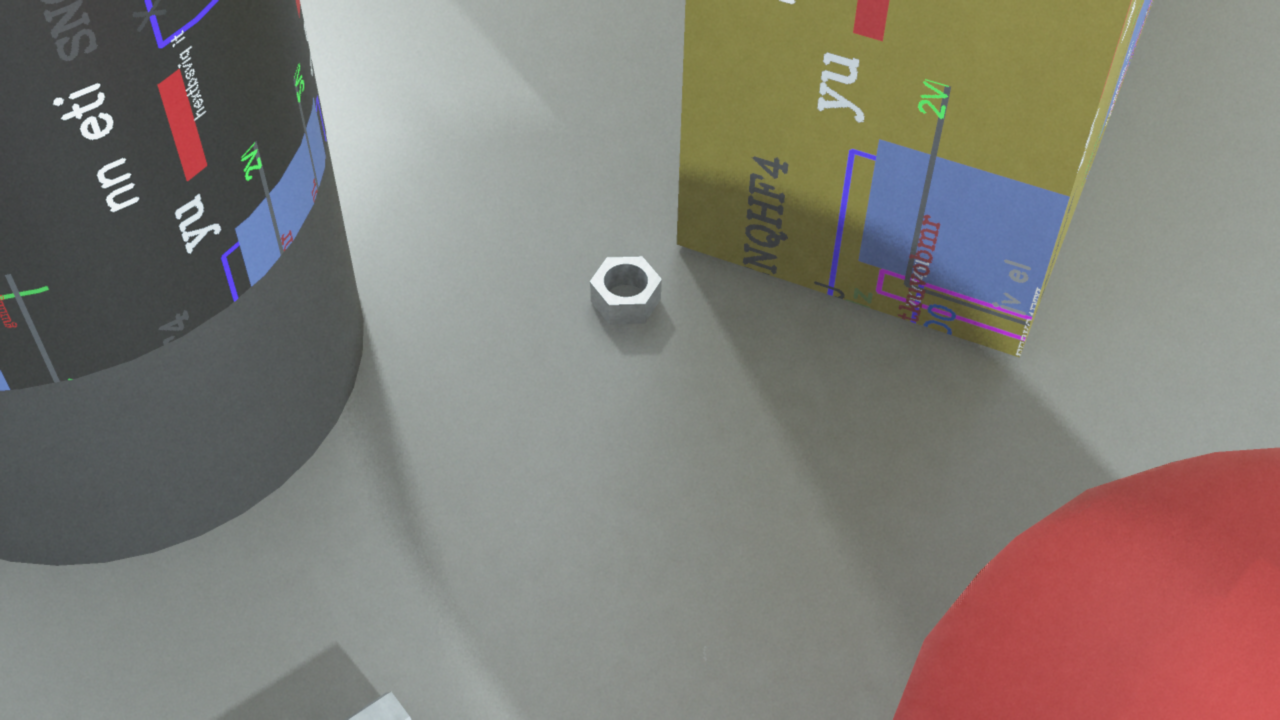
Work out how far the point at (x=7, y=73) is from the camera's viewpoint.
157 millimeters
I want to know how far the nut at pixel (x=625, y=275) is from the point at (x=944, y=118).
60 millimeters
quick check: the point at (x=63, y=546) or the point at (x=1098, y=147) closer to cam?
the point at (x=63, y=546)
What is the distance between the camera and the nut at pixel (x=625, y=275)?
253 millimeters
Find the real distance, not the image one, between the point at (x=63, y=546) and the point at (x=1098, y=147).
177 millimeters
